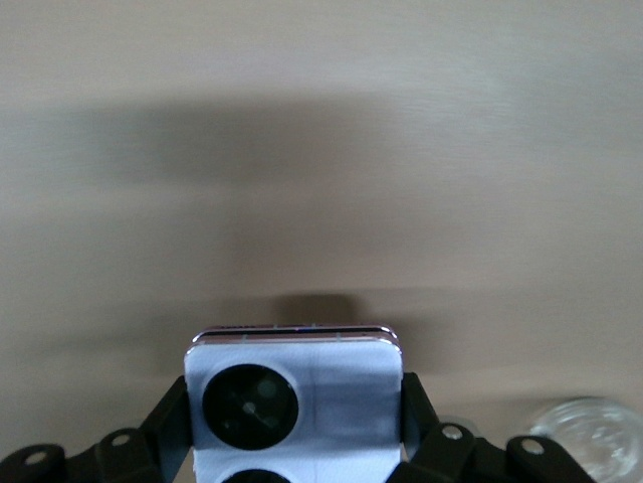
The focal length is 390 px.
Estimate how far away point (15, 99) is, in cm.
14.3
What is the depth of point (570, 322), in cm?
16.3
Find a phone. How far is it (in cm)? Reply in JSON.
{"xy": [295, 405], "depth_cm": 12.8}
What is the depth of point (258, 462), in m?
0.13
